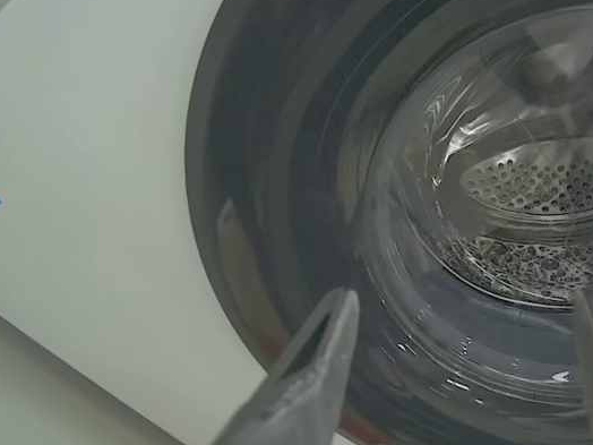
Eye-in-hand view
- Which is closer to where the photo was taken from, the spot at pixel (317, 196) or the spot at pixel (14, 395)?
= spot at pixel (317, 196)
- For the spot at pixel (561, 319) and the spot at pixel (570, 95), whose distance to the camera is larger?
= spot at pixel (561, 319)
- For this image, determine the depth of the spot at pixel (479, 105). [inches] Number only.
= 13.6
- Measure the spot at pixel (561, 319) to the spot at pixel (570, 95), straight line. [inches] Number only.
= 7.6
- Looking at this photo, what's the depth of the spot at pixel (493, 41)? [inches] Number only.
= 12.0
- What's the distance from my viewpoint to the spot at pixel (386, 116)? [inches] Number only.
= 13.8
